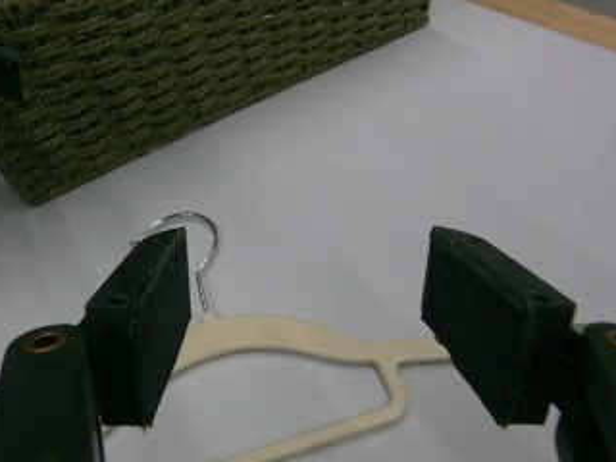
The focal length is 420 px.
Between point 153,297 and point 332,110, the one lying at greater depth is point 332,110.
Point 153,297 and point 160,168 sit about 0.23 meters from each other.
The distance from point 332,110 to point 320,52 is 0.05 meters.
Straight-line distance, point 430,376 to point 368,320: 0.04 meters.
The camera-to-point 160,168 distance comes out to 0.29 meters.
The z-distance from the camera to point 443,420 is 0.18 meters.
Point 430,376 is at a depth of 0.19 meters.
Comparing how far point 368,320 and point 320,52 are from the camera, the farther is point 320,52.
